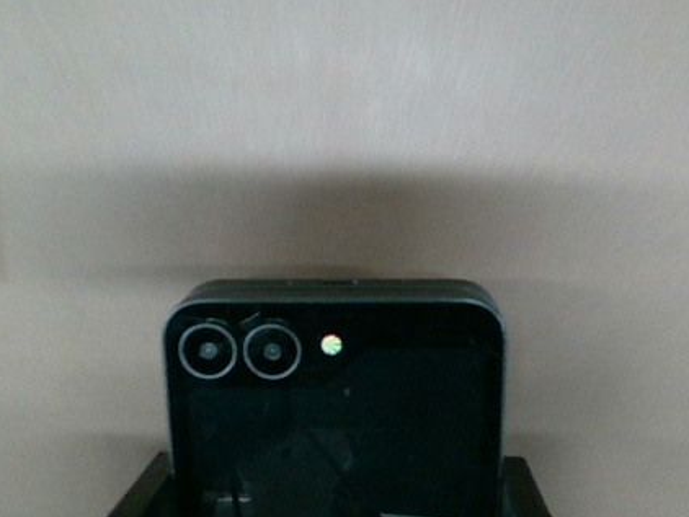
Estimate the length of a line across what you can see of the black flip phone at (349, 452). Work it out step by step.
True size ≈ 6.9 cm
Edge pixels: (173, 452), (500, 452)
Size in the image = 500 − 173 = 327 px
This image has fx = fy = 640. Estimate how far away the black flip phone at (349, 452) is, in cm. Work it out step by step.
Depth = focal length × true size / size in the image = 640 × 6.9 / 327 = 13.5 cm
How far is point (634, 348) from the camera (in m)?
0.17
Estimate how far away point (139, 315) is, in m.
0.16
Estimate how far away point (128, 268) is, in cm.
16.1
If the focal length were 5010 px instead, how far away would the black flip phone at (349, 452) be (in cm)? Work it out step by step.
Depth = focal length × true size / size in the image = 5010 × 6.9 / 327 = 105.7 cm
